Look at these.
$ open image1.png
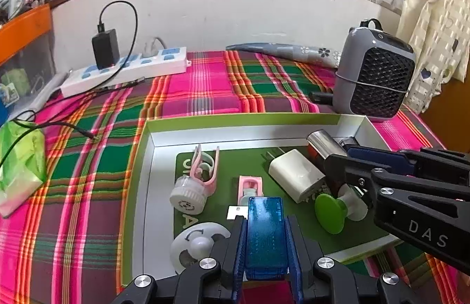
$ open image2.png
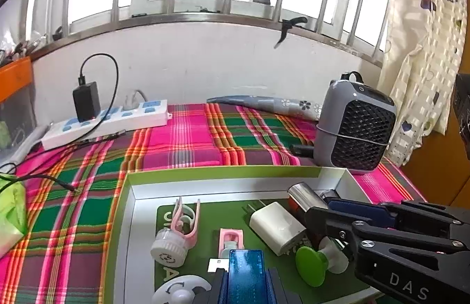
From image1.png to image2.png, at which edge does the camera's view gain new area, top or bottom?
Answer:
top
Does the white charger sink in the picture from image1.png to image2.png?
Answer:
yes
